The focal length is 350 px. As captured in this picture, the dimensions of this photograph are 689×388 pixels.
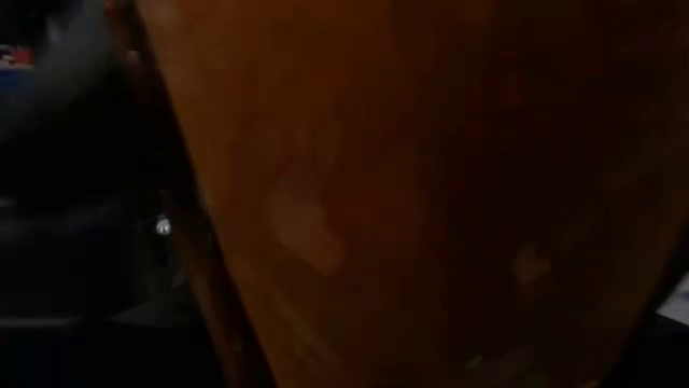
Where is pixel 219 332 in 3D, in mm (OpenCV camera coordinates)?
(-23, 24, 61)

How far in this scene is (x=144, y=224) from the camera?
286mm

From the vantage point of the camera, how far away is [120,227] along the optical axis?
0.257 metres

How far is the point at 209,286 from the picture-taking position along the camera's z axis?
6.0 centimetres

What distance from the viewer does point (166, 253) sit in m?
0.324

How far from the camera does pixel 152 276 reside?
29.7cm

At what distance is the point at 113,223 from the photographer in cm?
25.2

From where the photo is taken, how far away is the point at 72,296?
0.797ft

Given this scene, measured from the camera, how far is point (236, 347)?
6.2 cm

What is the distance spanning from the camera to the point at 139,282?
277mm

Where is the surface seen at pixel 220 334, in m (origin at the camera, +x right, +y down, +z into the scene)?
(-0.023, 0.024, 0.062)

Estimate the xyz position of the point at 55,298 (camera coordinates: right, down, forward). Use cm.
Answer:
(-20.2, 7.0, 23.9)
